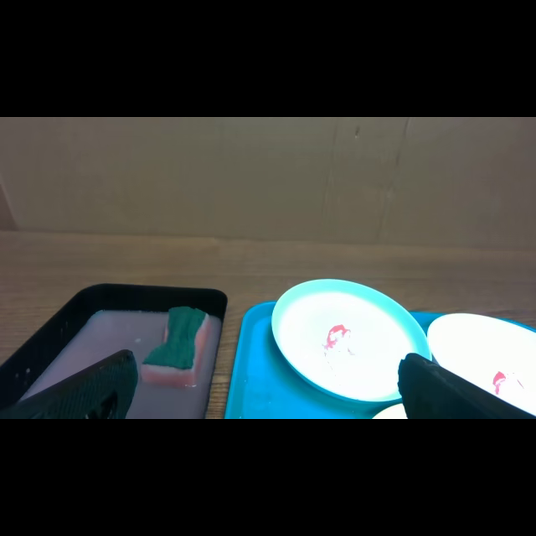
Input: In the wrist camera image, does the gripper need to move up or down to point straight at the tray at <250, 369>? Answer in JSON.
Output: {"answer": "down"}
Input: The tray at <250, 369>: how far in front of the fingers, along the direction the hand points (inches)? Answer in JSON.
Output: {"answer_in": 5.8}
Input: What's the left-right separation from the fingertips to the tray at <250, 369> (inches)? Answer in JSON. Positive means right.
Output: {"right_in": -0.8}
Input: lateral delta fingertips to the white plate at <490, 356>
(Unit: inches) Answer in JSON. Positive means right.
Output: {"right_in": 10.8}
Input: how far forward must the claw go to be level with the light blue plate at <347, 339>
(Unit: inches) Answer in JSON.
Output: {"answer_in": 7.7}
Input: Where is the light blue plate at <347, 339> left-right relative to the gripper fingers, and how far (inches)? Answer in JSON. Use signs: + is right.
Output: {"right_in": 3.9}
